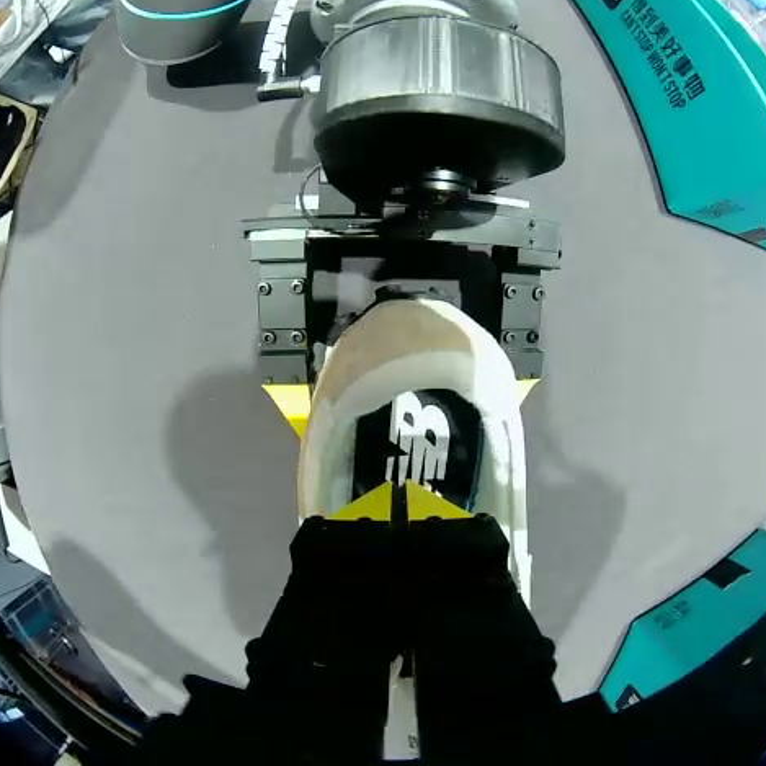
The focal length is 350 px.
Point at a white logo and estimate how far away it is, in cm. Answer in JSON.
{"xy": [418, 430], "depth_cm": 15.1}
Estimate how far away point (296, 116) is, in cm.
18.2
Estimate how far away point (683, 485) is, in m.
0.216
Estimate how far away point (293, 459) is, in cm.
18.6
